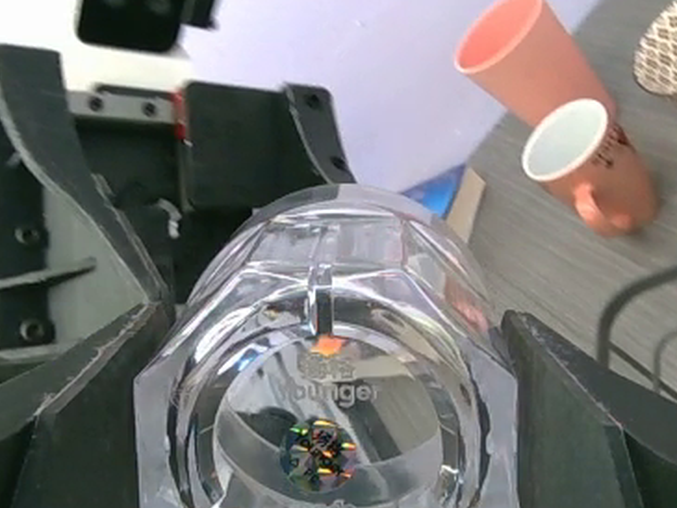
**Hey, can you tell me if the orange handled cup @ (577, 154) is wider than 10 centimeters?**
No.

**Does the orange handled cup need to be pushed right or left to be horizontally centred in the photo?**
Left.

